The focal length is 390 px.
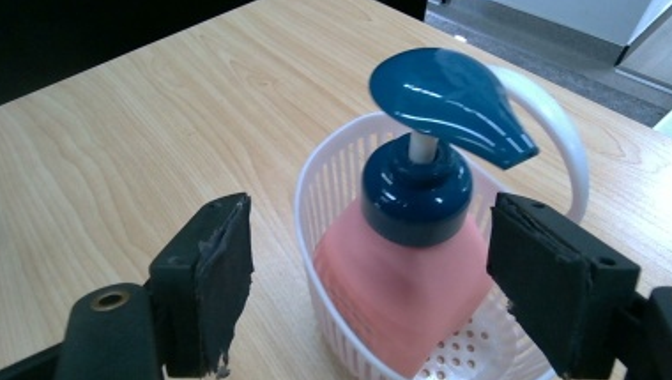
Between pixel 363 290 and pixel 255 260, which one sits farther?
pixel 255 260

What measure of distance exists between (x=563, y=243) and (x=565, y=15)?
1684 mm

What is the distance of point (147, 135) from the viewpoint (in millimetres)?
352

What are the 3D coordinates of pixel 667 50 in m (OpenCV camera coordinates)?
(1.209, -0.510, 1.397)

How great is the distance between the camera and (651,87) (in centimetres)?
128.6

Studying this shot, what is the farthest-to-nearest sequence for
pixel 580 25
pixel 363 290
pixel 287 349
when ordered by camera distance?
pixel 580 25 → pixel 287 349 → pixel 363 290

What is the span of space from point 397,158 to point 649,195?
25.8 cm

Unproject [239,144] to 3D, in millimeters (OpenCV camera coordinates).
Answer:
(-84, -40, 336)

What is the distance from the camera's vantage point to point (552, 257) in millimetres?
74

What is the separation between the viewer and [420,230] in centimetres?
12.6

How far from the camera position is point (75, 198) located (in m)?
0.308

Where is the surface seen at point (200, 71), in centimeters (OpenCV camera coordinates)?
(-14.4, -12.6, 41.2)

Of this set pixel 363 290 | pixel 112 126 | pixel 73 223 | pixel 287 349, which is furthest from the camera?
pixel 112 126

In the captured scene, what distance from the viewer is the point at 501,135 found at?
0.085m

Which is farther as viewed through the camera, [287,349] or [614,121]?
[614,121]

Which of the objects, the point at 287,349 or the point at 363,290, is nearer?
the point at 363,290

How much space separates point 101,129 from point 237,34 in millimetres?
191

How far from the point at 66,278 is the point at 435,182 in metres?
0.266

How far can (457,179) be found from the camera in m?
0.126

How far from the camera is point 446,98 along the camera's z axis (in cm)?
9.2

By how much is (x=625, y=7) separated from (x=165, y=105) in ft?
4.988

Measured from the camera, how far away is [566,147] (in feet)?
0.428
